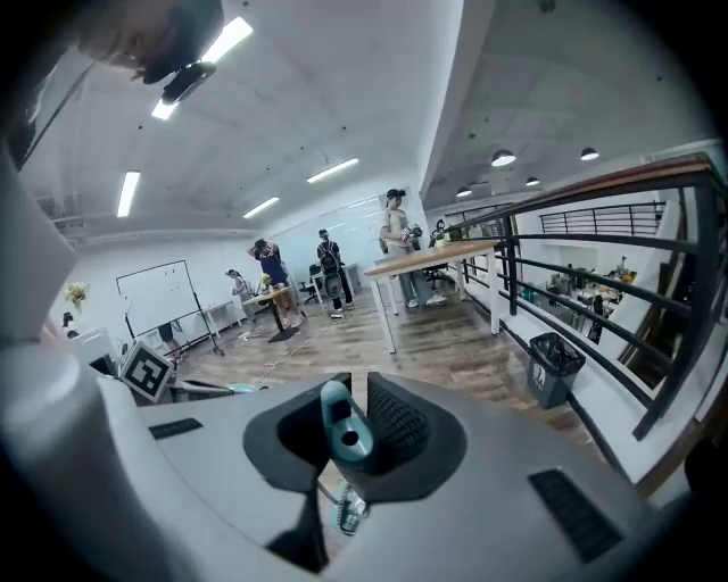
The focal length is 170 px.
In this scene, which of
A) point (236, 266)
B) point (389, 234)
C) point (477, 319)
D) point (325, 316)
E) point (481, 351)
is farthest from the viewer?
point (236, 266)

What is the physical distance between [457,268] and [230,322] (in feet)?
18.703

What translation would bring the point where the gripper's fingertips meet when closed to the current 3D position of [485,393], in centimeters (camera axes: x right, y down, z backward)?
(70.6, 54.9, -65.7)

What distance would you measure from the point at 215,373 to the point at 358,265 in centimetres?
404.7

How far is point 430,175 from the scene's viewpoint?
9.810 ft

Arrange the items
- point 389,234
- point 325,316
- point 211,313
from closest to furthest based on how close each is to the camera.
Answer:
point 389,234, point 325,316, point 211,313

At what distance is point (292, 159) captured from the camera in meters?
3.516

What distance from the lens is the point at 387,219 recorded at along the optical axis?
87.30 inches

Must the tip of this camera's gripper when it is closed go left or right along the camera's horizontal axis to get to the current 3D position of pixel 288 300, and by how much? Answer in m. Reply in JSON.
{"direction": "left", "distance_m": 1.313}

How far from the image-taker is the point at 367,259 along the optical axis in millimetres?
4761

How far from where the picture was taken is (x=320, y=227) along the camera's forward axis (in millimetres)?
4895

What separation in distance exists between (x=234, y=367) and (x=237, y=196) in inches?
187.71

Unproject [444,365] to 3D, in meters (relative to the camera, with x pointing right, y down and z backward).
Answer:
(0.590, 0.557, -1.108)

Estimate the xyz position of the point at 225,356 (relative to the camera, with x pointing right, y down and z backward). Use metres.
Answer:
(-2.234, 1.120, -2.277)

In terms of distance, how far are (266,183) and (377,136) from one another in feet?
10.552

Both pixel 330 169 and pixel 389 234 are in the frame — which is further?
pixel 330 169

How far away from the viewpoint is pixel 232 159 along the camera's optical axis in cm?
266.5

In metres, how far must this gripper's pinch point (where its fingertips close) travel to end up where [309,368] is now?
1.677

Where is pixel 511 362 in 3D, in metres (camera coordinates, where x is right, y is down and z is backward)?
(0.999, 0.496, -0.885)

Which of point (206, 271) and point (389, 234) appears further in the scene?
point (206, 271)

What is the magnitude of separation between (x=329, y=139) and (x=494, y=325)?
459.5cm

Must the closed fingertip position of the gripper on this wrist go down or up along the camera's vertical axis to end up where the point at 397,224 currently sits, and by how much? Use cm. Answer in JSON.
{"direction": "up", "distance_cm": 90.2}

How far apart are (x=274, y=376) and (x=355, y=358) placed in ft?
2.787

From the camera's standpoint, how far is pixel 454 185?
17.283ft

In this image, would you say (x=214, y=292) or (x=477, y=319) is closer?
(x=477, y=319)

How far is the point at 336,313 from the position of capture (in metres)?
3.125

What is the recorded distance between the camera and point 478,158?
3956mm
